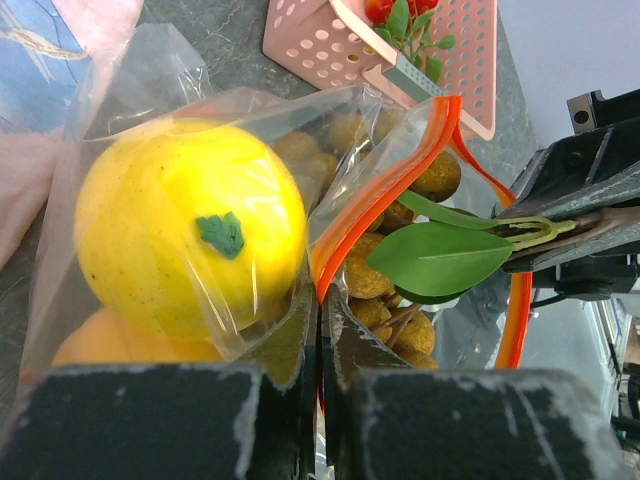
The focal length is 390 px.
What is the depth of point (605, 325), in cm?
87.2
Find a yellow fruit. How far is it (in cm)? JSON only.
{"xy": [170, 174], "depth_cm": 11.5}
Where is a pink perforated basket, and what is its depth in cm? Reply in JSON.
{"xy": [325, 40], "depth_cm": 25.3}
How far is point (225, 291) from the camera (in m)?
0.12
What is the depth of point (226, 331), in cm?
12.4
